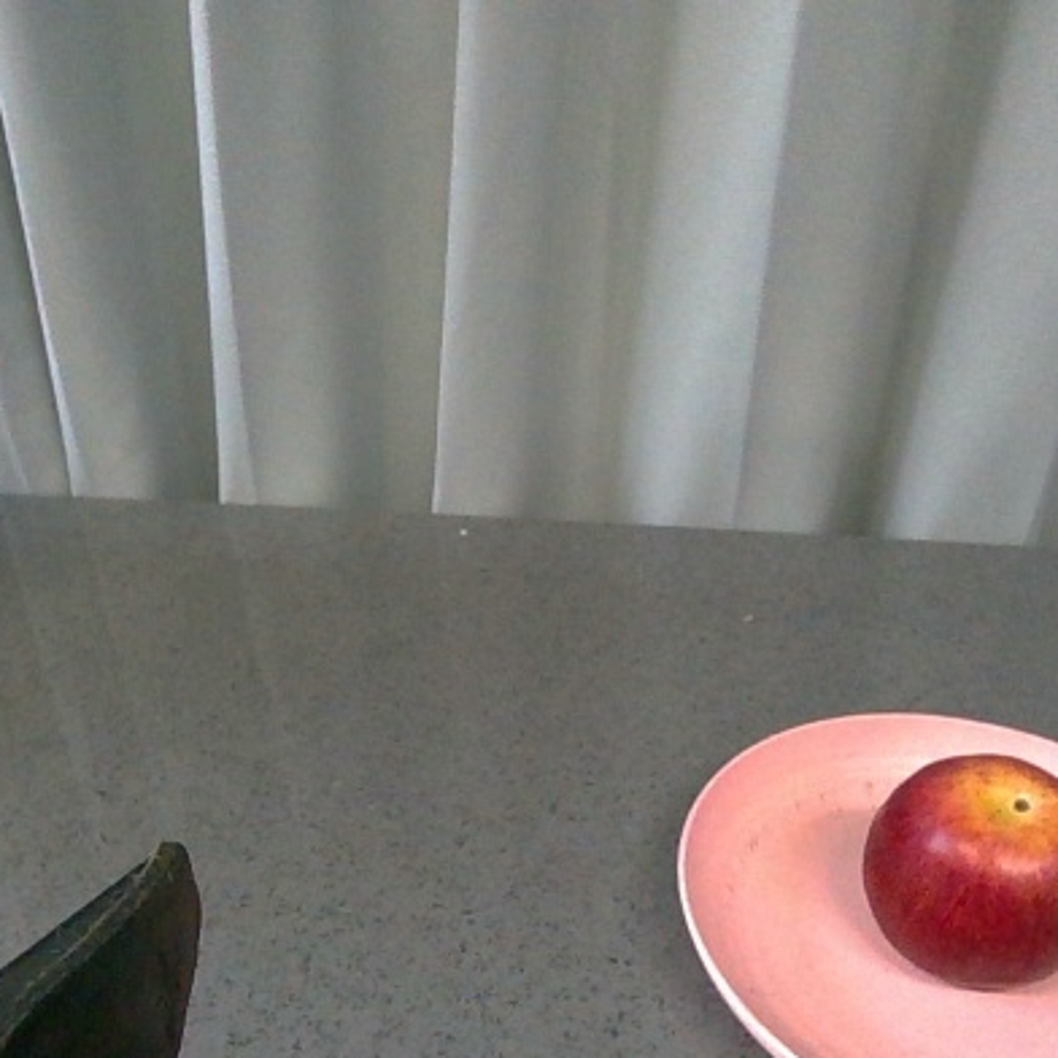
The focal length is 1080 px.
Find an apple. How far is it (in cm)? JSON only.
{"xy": [975, 843], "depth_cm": 35.6}
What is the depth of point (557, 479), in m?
0.739
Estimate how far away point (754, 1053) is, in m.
0.366
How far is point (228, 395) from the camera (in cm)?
70.5
